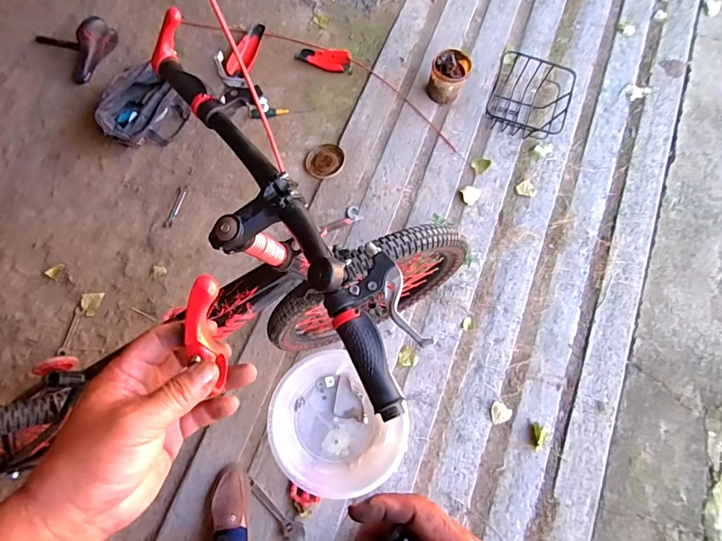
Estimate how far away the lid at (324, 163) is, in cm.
144.0
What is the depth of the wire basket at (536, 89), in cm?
146.7
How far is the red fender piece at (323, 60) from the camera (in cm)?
157.0
